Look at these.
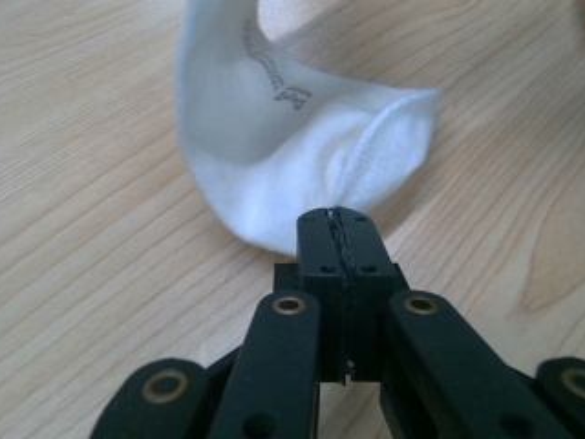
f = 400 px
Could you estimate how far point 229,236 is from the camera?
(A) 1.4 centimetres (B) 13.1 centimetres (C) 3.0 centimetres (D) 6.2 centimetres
B
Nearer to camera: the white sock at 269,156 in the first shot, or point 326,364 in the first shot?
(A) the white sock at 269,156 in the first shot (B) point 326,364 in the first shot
B
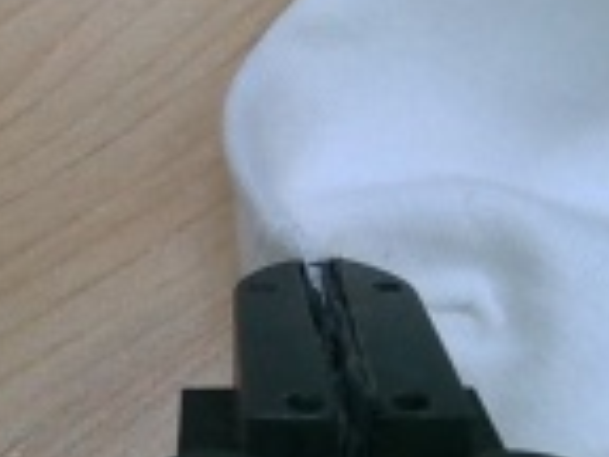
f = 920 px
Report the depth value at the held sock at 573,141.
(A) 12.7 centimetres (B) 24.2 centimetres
A
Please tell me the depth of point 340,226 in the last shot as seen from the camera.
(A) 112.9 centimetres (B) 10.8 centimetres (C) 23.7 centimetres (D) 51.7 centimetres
B
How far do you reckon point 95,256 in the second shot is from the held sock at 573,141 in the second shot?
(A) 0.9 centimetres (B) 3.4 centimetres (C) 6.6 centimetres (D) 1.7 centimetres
C
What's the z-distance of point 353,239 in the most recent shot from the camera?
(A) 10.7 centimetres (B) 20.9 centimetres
A
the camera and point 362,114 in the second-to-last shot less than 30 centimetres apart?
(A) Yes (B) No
A
